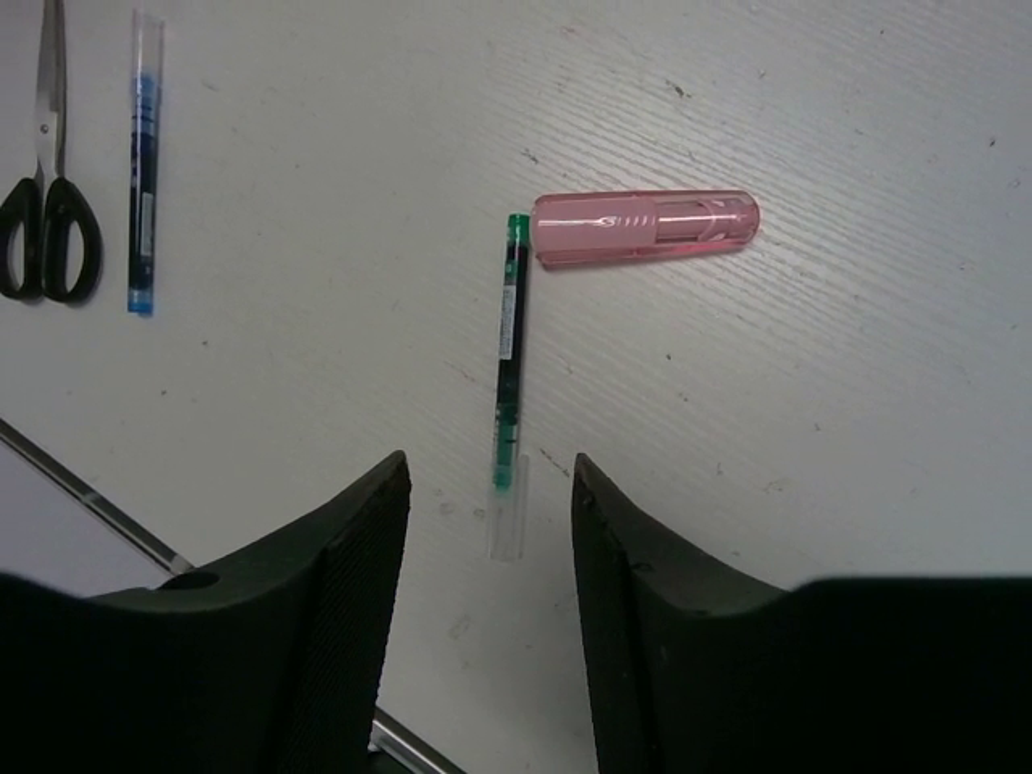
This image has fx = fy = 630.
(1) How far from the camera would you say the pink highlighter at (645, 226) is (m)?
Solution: Its depth is about 0.238 m.
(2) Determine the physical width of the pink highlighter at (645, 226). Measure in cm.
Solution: I'd estimate 2.6 cm.
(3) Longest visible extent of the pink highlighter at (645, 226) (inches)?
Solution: Probably 3.3 in.
